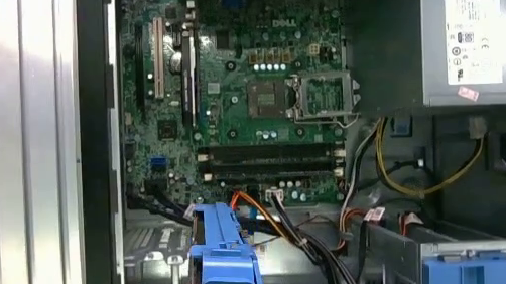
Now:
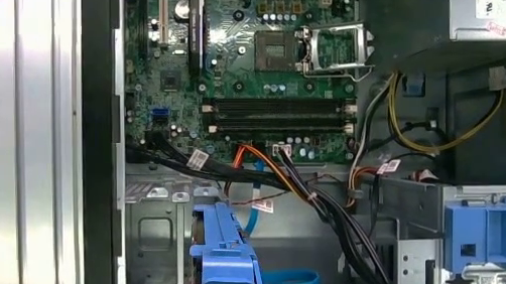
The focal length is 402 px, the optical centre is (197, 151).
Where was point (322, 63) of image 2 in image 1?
[311, 109]
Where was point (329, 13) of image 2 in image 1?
[317, 61]
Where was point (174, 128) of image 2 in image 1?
[172, 176]
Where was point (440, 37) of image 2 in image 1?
[417, 100]
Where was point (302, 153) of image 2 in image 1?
[295, 196]
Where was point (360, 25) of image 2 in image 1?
[346, 74]
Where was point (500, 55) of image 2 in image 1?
[477, 109]
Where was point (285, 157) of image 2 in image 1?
[277, 203]
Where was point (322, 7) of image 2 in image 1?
[310, 55]
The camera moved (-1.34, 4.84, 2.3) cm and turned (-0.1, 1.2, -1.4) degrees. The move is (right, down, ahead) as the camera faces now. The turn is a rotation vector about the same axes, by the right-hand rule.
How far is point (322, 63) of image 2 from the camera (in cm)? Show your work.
In image 1: (311, 109)
Lens distortion: small
With the camera's turn undone = (311, 109) rotated by (0.1, -1.2, 1.4) degrees = (303, 111)
Shift in y = 111 - 63 = 48 px
Pixels from centre = 111 - 151 = -40 px
Depth = (focal length * move down - pixels from centre * move ahead) / shift = (402 * 4.84 - (-40) * 2.3) / 48 = (1945.68 - (-92)) / 48 = 2037.68 / 48 = 42.5 cm
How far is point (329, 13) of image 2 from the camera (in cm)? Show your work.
In image 1: (317, 61)
Lens distortion: small
With the camera's turn undone = (317, 61) rotated by (0.1, -1.2, 1.4) degrees = (310, 64)
Shift in y = 64 - 13 = 51 px
Pixels from centre = 64 - 151 = -87 px
Depth = (focal length * move down - pixels from centre * move ahead) / shift = (402 * 4.84 - (-87) * 2.3) / 51 = (1945.68 - (-200.1)) / 51 = 2145.78 / 51 = 42.1 cm
